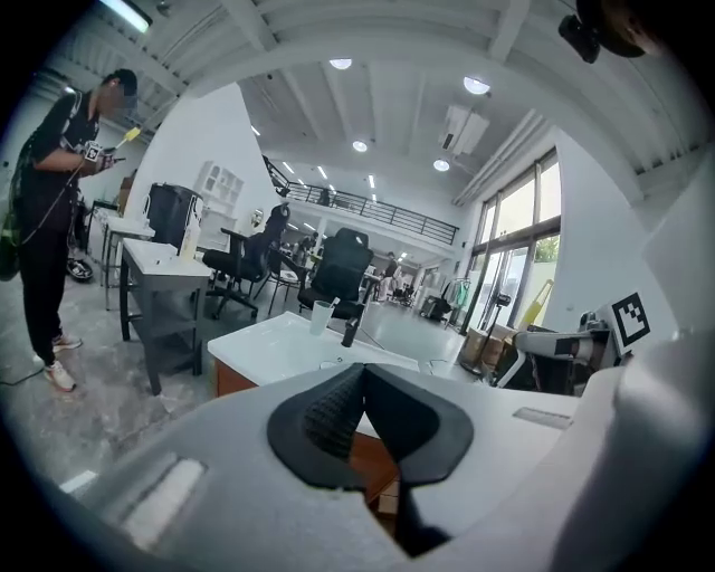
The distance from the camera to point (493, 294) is 3.28 m.
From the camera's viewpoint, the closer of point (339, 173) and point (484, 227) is point (484, 227).
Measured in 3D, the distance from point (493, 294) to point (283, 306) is 4.23 m.
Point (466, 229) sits 5.00 m from the camera.
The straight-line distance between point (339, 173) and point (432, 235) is 4.06 m.
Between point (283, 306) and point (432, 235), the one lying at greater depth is point (432, 235).
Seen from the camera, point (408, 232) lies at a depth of 5.76 m.
